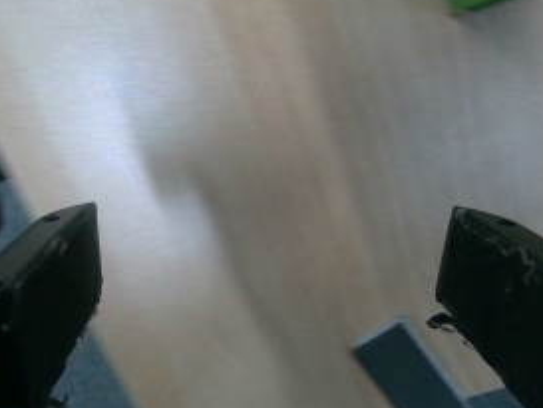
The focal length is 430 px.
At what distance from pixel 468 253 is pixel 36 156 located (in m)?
0.123

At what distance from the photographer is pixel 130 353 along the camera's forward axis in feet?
0.493

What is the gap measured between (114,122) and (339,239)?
0.265 ft

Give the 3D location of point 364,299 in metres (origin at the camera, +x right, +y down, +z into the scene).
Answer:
(0.031, 0.033, 0.151)

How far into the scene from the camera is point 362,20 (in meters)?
0.127

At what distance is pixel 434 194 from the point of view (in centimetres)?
14.2

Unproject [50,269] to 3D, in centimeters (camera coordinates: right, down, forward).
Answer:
(-3.7, 1.1, 7.0)

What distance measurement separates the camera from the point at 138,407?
156mm

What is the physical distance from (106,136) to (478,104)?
4.45 inches

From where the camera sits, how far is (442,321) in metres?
0.155

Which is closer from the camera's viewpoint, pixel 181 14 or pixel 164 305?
pixel 181 14

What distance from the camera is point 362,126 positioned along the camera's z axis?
0.444 feet

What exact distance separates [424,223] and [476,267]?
58mm

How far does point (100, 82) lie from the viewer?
0.126m

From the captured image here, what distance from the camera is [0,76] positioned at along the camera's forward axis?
0.124 metres

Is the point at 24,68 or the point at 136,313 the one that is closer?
the point at 24,68

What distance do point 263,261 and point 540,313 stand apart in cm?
8.5

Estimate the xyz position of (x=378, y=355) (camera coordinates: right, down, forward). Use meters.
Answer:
(0.037, 0.053, 0.157)

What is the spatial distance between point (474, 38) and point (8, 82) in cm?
13.9

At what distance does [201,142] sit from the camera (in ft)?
0.436
